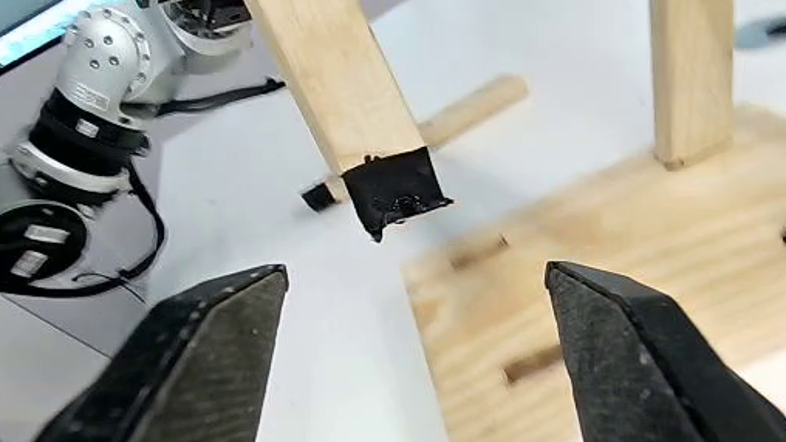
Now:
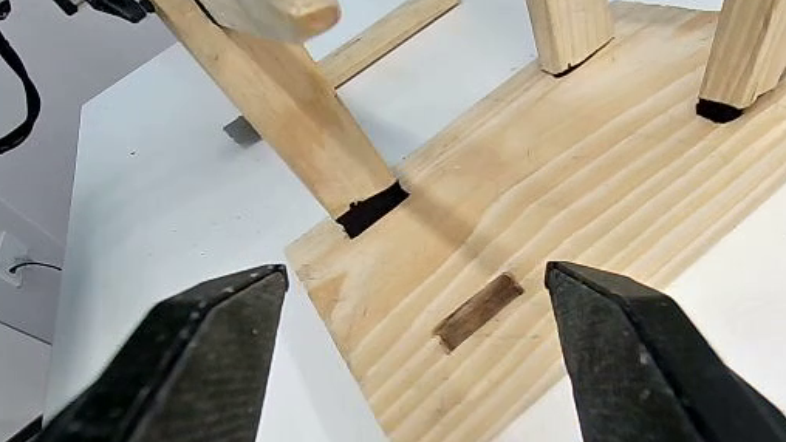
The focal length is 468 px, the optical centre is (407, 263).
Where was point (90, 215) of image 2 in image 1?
[172, 258]
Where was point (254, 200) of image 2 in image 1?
[329, 270]
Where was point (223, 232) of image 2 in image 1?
[299, 299]
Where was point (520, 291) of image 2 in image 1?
hidden
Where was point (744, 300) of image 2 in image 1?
out of view
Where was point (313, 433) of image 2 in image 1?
out of view
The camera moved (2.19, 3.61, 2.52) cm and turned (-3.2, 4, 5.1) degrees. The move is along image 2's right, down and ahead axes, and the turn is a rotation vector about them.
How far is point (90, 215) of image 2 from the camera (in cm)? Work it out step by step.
Same point in image 1: (172, 258)
Lens distortion: small
Corrected for the turn = (172, 258) rotated by (3.2, -4, -5.1) degrees = (129, 254)
Disparity in x = 129 - 90 = 39 px
Pixels from centre = 129 - 407 = -278 px
Depth = (focal length × move right - pixels from centre × move ahead) / disparity = (468 × 2.19 - (-278) × 2.52) / 39 = (1024.92 - (-700.56)) / 39 = 1725.48 / 39 = 44.2 cm
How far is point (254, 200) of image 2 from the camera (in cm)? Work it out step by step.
Same point in image 1: (329, 270)
Lens distortion: small
Corrected for the turn = (329, 270) rotated by (3.2, -4, -5.1) degrees = (295, 252)
Disparity in y = 252 - 200 = 52 px
Pixels from centre = 252 - 263 = -11 px
Depth = (focal length × move down - pixels from centre × move ahead) / disparity = (468 × 3.61 - (-11) × 2.52) / 52 = (1689.48 - (-27.72)) / 52 = 1717.2 / 52 = 33.0 cm
